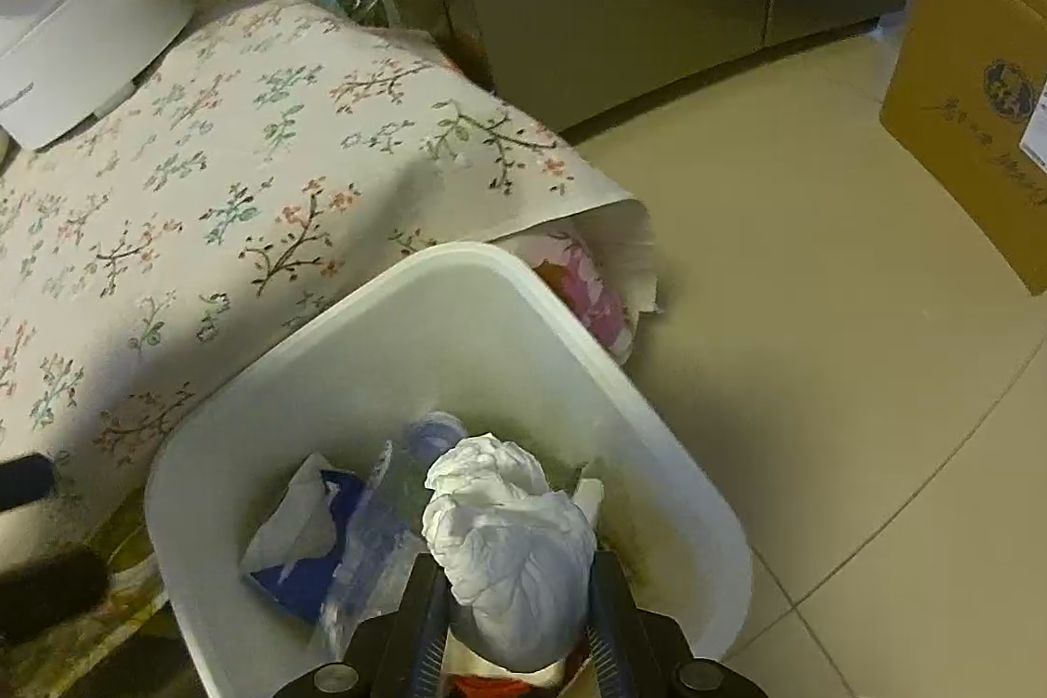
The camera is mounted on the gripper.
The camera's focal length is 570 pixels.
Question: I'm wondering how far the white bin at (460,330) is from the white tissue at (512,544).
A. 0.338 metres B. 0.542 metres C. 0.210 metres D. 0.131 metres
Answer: C

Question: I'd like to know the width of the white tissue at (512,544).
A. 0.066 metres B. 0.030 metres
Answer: B

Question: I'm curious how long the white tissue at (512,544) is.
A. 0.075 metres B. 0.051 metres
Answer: B

